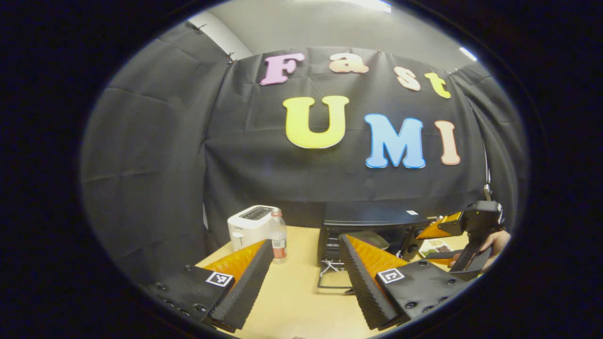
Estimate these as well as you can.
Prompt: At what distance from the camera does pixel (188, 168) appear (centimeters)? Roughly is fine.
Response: 65 centimeters, roughly.

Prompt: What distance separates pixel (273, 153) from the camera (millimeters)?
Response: Close to 761 millimeters.

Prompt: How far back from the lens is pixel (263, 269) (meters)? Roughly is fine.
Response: About 0.10 meters.

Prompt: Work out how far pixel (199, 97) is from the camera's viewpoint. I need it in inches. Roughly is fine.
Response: Close to 27 inches.

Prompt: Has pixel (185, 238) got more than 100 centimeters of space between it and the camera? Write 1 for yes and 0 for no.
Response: 0

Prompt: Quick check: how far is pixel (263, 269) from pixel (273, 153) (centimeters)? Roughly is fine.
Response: They're about 70 centimeters apart.

